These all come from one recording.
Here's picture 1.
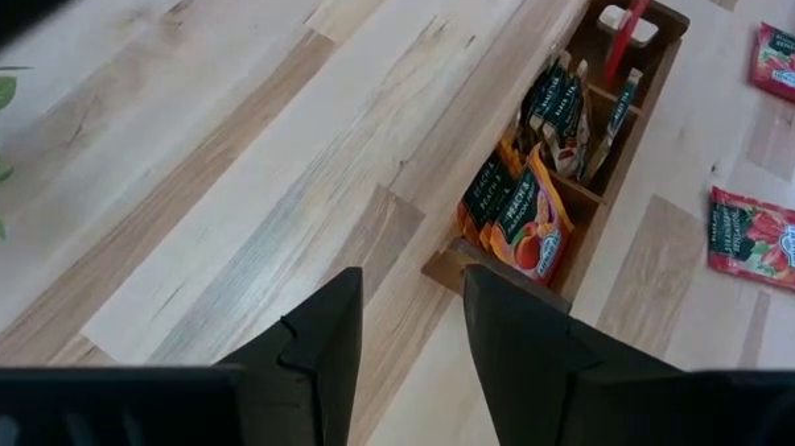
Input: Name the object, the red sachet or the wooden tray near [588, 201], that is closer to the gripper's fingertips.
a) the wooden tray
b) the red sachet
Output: a)
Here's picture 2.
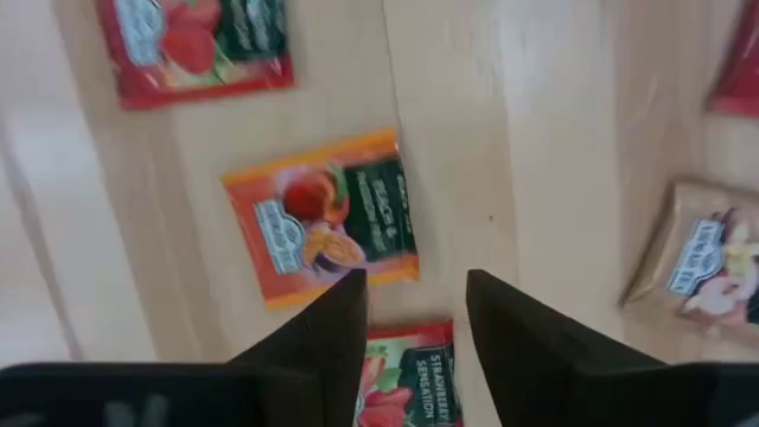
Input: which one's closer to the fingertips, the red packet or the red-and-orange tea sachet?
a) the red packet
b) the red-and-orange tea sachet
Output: b)
